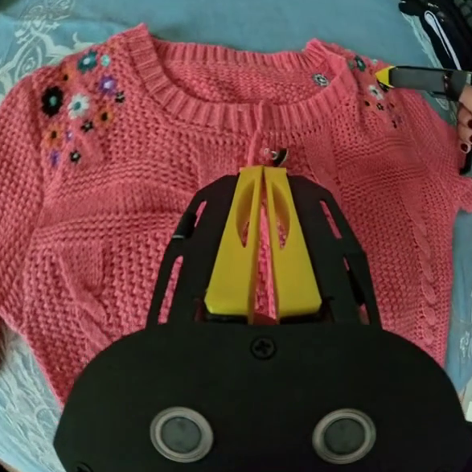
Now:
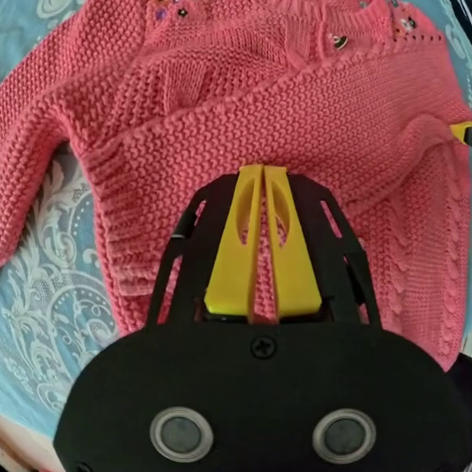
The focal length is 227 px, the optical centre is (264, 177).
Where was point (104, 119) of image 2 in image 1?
[22, 305]
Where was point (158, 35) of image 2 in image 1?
[54, 194]
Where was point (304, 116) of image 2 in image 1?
hidden
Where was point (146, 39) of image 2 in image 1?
[45, 196]
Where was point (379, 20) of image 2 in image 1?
[342, 102]
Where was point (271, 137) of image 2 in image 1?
hidden
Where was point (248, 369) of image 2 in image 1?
on the gripper
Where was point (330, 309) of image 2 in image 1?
on the gripper
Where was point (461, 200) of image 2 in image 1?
[440, 304]
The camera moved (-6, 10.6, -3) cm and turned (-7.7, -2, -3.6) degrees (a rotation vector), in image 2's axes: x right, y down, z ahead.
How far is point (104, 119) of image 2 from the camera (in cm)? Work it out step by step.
Match in image 1: (22, 305)
Lens distortion: too large to triangulate
Depth by eye ≈ 12.9 cm
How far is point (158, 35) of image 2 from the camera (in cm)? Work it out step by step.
Match in image 1: (54, 194)
Lens distortion: too large to triangulate
Depth by eye ≈ 15.8 cm
